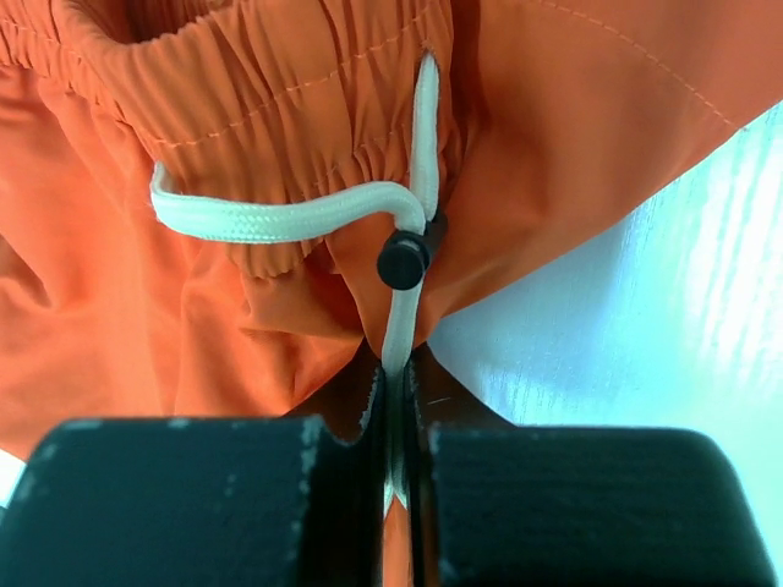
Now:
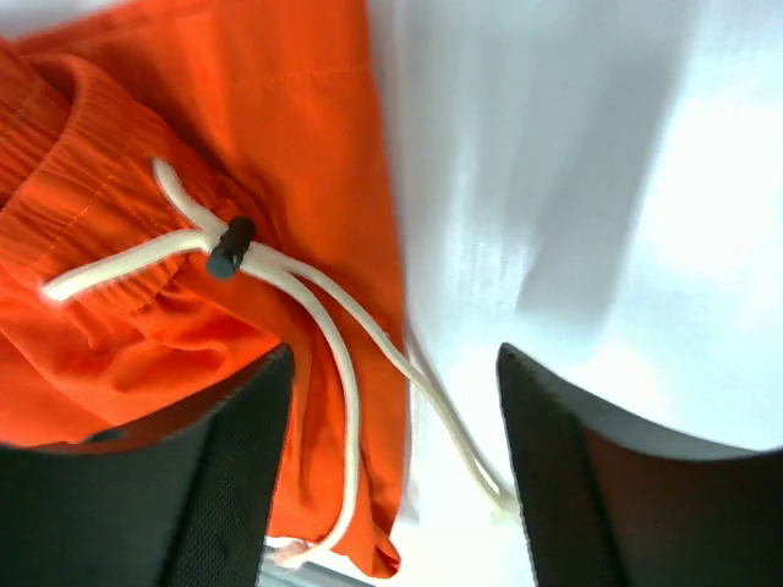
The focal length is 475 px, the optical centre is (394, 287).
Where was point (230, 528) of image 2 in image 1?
on the gripper
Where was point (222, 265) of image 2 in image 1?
moved
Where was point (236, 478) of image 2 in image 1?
on the gripper
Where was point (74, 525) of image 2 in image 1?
on the gripper
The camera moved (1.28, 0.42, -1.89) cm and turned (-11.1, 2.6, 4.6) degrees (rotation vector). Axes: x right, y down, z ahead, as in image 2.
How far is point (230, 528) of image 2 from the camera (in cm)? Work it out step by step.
In image 1: it moves with the camera, so can't triangulate
Depth ≈ 9.3 cm
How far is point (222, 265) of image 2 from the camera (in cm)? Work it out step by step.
In image 1: it moved, so can't triangulate
Depth ≈ 15.8 cm
